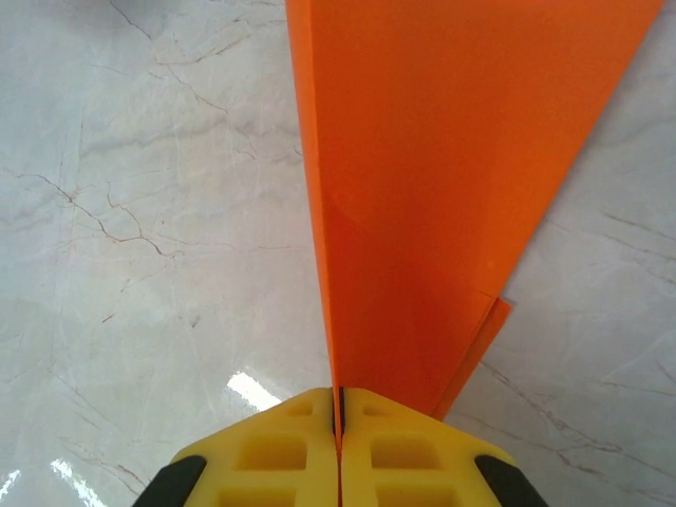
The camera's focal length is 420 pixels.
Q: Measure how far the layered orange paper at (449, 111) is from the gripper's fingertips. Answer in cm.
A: 7.6 cm.
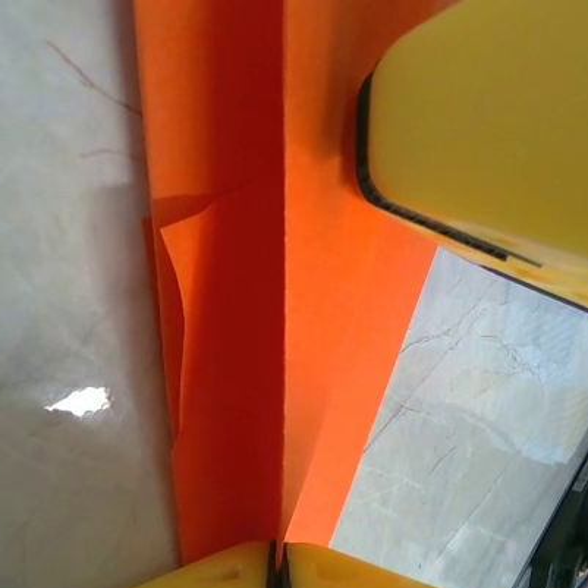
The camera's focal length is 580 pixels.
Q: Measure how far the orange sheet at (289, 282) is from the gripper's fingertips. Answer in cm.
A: 4.6 cm.
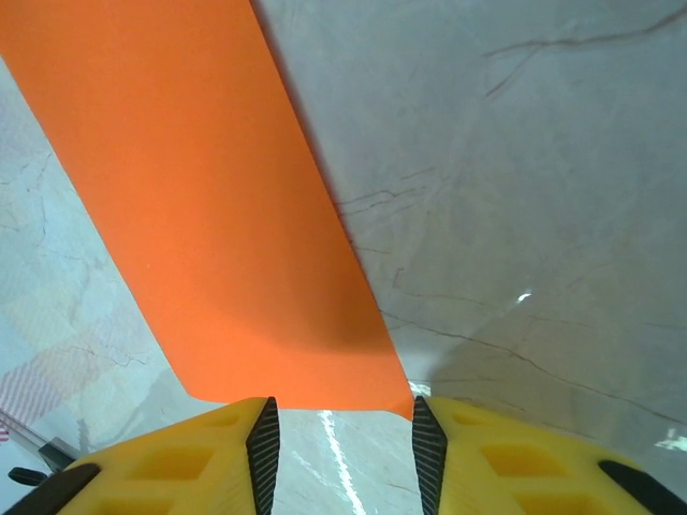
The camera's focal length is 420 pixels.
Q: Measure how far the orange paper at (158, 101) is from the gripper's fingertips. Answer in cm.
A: 8.4 cm.
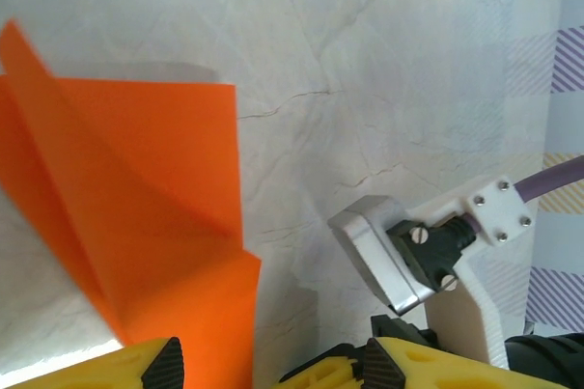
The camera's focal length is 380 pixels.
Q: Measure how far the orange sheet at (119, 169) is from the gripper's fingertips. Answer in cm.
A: 7.2 cm.
